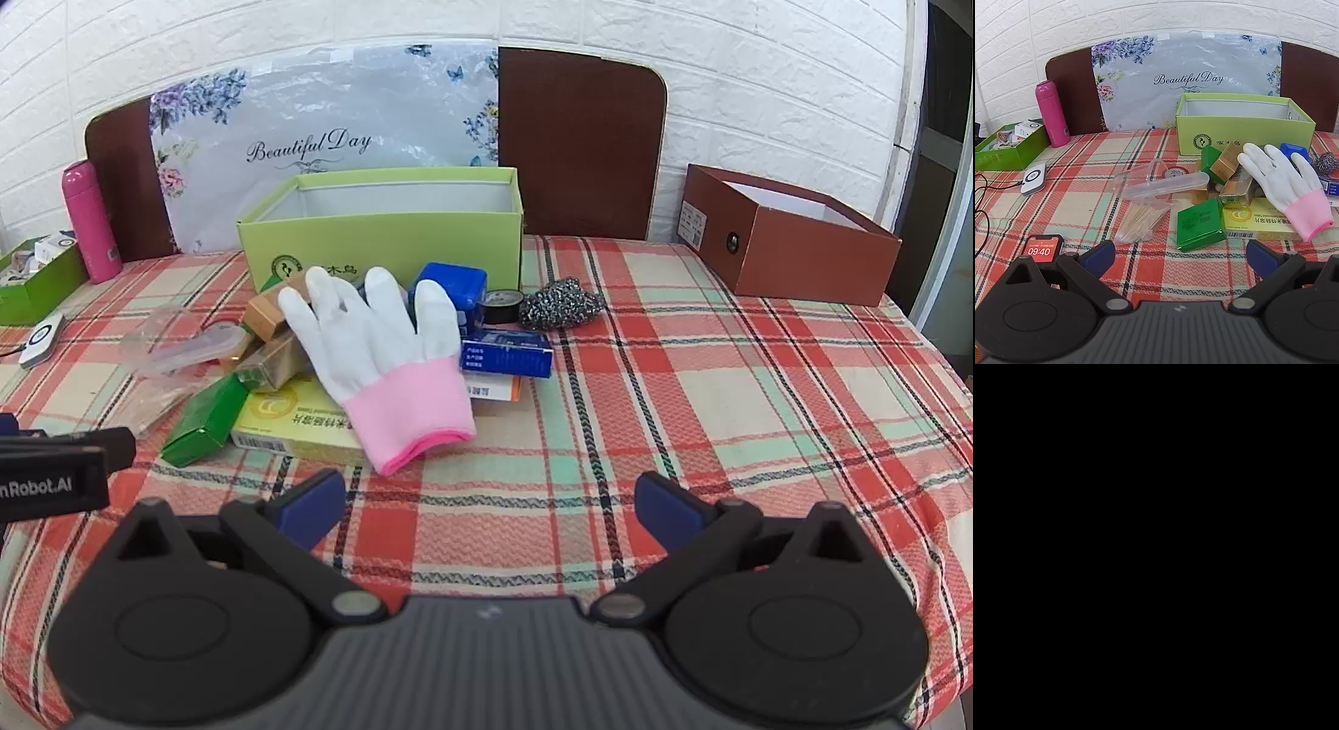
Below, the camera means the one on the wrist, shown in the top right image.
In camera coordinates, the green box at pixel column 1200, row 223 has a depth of 26.2 cm.
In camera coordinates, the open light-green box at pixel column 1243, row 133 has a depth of 38.3 cm.
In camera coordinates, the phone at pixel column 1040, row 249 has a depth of 26.0 cm.
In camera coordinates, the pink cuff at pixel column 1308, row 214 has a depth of 24.6 cm.
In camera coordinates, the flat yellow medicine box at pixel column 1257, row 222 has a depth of 26.9 cm.
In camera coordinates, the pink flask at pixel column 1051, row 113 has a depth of 48.5 cm.
